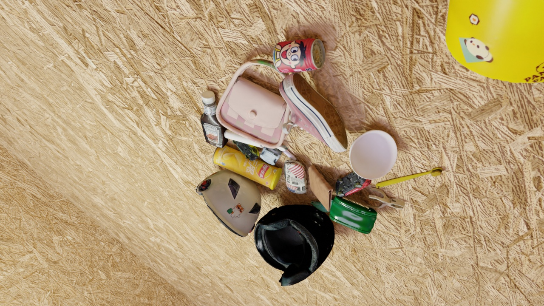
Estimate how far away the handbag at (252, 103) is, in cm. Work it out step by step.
Edge pixels: (260, 59), (261, 145)
Real size across the line of sight ≈ 21.5 cm
Size in pixels = sqrt((261 - 260)^2 + (145 - 59)^2) = 86 px
Focal length ≈ 390 px
Distance from the camera = focal length * real size / size in pixels = 390 * 21.5 / 86 = 97.5 cm
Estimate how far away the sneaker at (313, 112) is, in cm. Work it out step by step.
Edge pixels: (279, 84), (347, 147)
Real size across the line of sight ≈ 21.5 cm
Size in pixels = sqrt((347 - 279)^2 + (147 - 84)^2) = 93 px
Distance from the camera = focal length * real size / size in pixels = 390 * 21.5 / 93 = 90.2 cm
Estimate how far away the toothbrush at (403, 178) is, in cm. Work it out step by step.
Edge pixels: (376, 187), (442, 170)
Real size across the line of sight ≈ 17.3 cm
Size in pixels = sqrt((442 - 376)^2 + (187 - 170)^2) = 68 px
Distance from the camera = focal length * real size / size in pixels = 390 * 17.3 / 68 = 99.2 cm
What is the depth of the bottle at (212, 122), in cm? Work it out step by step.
Edge pixels: (204, 91), (219, 147)
Real size across the line of sight ≈ 17.1 cm
Size in pixels = sqrt((219 - 204)^2 + (147 - 91)^2) = 58 px
Distance from the camera = focal length * real size / size in pixels = 390 * 17.1 / 58 = 115.0 cm
